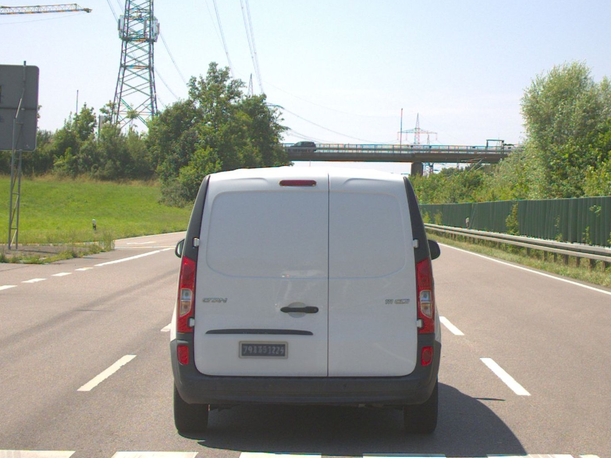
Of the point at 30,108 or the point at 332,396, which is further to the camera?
the point at 30,108

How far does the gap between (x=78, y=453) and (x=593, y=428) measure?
11.8 ft

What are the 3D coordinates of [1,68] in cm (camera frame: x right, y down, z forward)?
(-903, -475, 4552)

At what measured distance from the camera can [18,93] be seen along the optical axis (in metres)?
45.5

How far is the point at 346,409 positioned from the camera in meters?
9.31

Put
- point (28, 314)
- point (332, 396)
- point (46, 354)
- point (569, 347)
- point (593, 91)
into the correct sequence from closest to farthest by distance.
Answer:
point (332, 396) < point (46, 354) < point (569, 347) < point (28, 314) < point (593, 91)

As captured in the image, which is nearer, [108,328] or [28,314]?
[108,328]

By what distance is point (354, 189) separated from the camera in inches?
374

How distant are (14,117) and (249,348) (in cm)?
3723

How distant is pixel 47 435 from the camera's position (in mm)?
10052

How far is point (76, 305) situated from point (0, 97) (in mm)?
24045

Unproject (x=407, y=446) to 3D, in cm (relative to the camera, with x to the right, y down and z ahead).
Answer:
(65, 138, 972)

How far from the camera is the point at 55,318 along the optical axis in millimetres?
19988

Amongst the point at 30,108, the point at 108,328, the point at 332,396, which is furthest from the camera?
the point at 30,108

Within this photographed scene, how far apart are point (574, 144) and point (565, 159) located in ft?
2.81

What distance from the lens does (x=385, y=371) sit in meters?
9.43

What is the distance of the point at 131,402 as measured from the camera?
38.4 feet

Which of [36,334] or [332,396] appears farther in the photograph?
[36,334]

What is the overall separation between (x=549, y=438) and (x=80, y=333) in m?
9.00

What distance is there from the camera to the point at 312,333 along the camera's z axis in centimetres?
939

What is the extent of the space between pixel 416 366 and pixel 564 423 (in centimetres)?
194

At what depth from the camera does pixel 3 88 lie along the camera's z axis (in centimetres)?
4548

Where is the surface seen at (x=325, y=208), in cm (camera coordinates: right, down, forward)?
(12, -13, 948)
